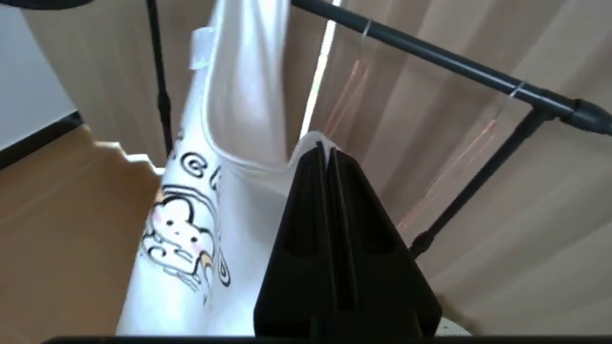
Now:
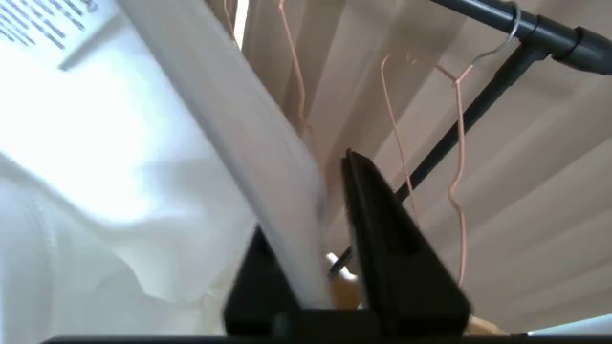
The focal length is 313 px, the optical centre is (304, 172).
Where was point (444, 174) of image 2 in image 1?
[492, 215]
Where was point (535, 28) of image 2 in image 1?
[540, 97]
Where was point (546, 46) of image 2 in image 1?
[549, 110]
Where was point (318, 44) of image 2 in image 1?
[380, 96]
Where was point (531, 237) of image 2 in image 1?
[589, 291]
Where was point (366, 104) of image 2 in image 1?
[419, 146]
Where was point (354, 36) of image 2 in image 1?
[410, 91]
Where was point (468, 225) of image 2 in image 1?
[518, 269]
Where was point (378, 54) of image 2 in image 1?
[431, 106]
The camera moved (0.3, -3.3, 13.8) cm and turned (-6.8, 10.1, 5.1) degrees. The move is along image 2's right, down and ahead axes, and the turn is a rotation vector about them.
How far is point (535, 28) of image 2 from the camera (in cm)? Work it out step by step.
Same point in image 1: (540, 97)
Lens distortion: small
With the camera's turn undone = (540, 97) rotated by (6.8, -10.1, -5.1) degrees = (461, 49)
Disparity in x = 461 - 535 = -74 px
Pixels from centre = 461 - 304 = 157 px
Depth = (focal length · move right - pixels from centre · move ahead) / disparity = (313 · 0.3 - 157 · 13.8) / (-74) = (93.9 - 2166.6) / (-74) = -2072.7 / (-74) = 28.0 cm
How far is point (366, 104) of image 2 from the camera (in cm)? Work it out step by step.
Same point in image 1: (419, 146)
Lens distortion: small
With the camera's turn undone = (419, 146) rotated by (6.8, -10.1, -5.1) degrees = (357, 103)
Disparity in x = 357 - 366 = -9 px, too small to triangulate
Depth by eye ≈ 74.3 cm
